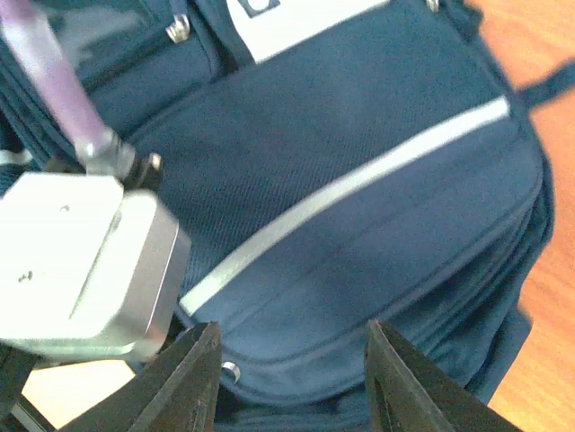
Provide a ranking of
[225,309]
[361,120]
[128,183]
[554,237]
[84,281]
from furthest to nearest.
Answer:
[554,237] > [361,120] > [225,309] > [128,183] > [84,281]

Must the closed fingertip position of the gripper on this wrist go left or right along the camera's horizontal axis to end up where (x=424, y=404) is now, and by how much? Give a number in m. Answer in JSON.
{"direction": "right", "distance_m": 0.022}

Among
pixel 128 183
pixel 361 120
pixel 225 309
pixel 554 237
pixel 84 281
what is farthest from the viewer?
pixel 554 237

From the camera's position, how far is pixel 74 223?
0.096 m

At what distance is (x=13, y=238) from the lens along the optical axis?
0.318 feet

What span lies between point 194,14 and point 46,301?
0.721 feet

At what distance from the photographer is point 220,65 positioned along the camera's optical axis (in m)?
0.234

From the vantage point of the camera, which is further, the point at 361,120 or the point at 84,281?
the point at 361,120

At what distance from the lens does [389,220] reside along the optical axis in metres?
0.189

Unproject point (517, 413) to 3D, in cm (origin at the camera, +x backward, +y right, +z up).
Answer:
(-25.7, 17.0, -14.6)

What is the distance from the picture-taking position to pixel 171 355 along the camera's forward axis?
7.2cm

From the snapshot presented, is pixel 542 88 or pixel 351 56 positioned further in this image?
pixel 542 88

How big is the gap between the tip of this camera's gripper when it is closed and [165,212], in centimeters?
5.3

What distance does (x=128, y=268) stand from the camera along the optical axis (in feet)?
0.301

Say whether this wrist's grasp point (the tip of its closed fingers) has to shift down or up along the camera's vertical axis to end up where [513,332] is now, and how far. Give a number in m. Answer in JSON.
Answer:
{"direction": "down", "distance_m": 0.052}

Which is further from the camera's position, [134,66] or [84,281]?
[134,66]

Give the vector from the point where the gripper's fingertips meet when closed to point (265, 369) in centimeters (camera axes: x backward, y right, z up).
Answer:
(-8.3, -1.3, -4.4)

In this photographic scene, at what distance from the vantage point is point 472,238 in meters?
0.196

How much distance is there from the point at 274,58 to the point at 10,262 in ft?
0.620

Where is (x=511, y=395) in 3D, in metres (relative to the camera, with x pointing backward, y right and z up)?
(-0.260, 0.167, -0.134)

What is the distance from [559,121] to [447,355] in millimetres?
227

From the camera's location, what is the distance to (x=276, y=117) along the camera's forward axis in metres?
0.214

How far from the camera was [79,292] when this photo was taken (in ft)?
0.273

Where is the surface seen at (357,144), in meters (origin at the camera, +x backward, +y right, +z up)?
(-0.203, 0.040, 0.041)

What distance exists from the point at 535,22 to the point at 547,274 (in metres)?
0.231

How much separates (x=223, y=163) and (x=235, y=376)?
116 millimetres
